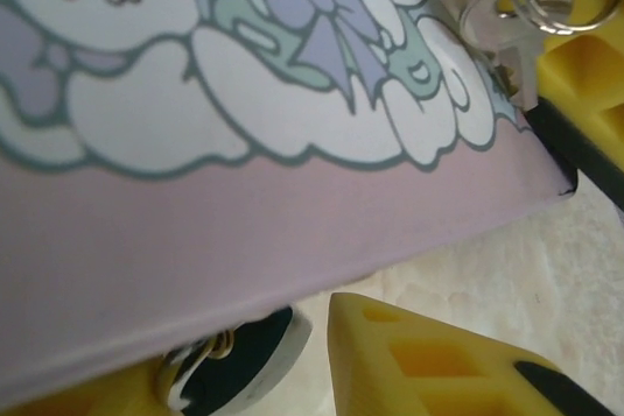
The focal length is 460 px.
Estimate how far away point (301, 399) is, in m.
0.124
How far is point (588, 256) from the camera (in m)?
0.338
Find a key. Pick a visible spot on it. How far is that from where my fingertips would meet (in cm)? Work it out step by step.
Where the fingertips would meet: pixel (259, 313), depth ≈ 9.4 cm
Key: pixel (505, 36), depth ≈ 7.3 cm
Ahead = object depth - fingertip depth = 7.3 - 9.4 = -2.1 cm
Right of the fingertips ≈ 3.9 cm
Down from the fingertips ≈ -5.2 cm
Total distance = √(ahead² + right² + down²) = √((-2.1)² + 3.9² + (-5.2)²) = 6.8 cm
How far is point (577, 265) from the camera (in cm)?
31.7
